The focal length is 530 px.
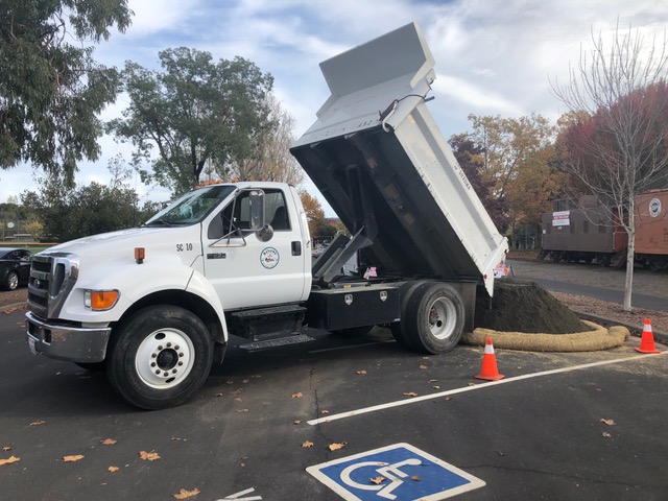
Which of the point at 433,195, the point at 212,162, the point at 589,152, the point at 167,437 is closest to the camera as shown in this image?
the point at 167,437

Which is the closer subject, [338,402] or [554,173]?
[338,402]

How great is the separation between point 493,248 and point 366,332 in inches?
102

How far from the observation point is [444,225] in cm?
739

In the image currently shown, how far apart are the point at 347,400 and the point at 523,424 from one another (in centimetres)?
175

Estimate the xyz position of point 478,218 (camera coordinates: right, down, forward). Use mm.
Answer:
(2136, -470, 7766)

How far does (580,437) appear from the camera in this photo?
4453mm

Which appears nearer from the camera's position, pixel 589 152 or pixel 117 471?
pixel 117 471

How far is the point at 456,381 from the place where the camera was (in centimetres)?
616

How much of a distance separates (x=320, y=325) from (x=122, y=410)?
8.17 feet

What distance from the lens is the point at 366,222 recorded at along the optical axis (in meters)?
7.96

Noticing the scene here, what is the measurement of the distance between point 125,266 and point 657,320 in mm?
9158

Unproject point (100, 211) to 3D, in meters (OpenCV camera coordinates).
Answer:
(-11.48, -1.93, 25.88)

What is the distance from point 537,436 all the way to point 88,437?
3.88 meters

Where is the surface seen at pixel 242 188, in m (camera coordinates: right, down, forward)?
(-1.07, -0.73, 6.18)

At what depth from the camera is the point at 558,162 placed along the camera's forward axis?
35.8 metres

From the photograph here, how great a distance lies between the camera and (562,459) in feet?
13.2

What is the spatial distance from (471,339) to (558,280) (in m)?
13.2

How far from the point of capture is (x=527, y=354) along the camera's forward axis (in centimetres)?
750

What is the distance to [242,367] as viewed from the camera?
23.1 feet

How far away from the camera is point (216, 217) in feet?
19.4

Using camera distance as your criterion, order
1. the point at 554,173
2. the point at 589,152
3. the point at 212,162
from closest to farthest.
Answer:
the point at 589,152 → the point at 212,162 → the point at 554,173

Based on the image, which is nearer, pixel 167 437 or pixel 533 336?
pixel 167 437
